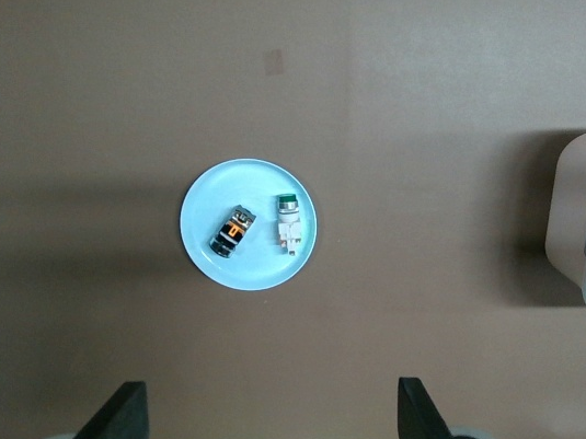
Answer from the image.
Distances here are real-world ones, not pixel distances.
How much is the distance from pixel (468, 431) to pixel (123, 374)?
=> approximately 559 millimeters
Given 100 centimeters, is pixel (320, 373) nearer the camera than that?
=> yes
